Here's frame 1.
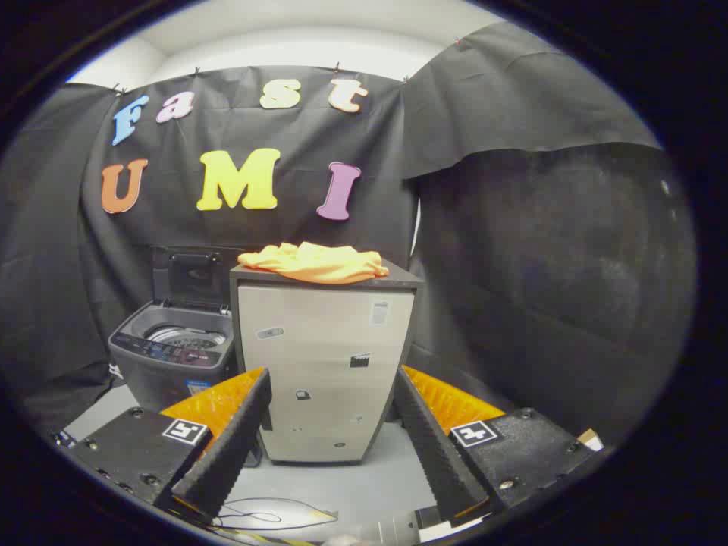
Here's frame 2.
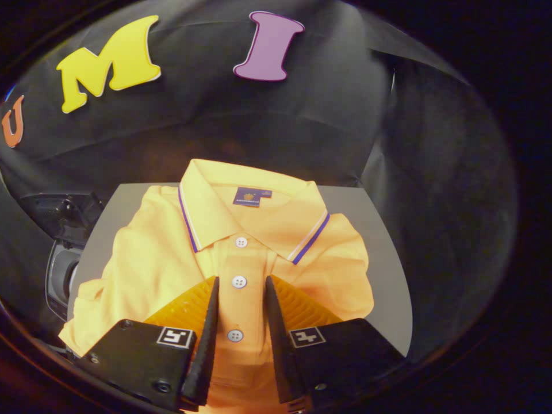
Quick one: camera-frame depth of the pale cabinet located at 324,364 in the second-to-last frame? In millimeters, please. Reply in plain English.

Depth: 476 mm.

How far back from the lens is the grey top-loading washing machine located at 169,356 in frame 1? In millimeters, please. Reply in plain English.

Depth: 381 mm.

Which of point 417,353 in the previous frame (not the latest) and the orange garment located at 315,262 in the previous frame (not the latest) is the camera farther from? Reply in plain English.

My answer is point 417,353 in the previous frame (not the latest).

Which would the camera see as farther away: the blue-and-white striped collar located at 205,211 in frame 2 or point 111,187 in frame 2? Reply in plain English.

Point 111,187 in frame 2 is the farther one.

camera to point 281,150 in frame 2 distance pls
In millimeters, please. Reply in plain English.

Somewhere near 546 mm.

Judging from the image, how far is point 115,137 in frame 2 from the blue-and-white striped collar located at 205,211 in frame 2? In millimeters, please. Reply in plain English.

Close to 514 mm.

